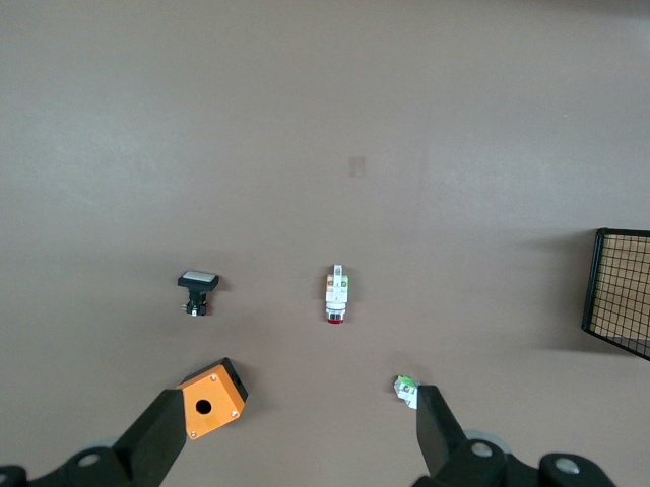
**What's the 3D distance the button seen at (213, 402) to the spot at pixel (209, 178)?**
12.3 in.

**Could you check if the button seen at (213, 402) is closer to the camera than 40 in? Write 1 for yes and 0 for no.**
1

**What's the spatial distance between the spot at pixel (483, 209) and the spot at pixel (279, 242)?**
11.9 in.

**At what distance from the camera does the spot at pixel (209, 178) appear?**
22.4 in.

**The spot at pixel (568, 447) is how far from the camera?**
24.0 in.

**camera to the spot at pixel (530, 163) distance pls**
22.4 in.

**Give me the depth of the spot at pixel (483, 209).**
22.7 in.

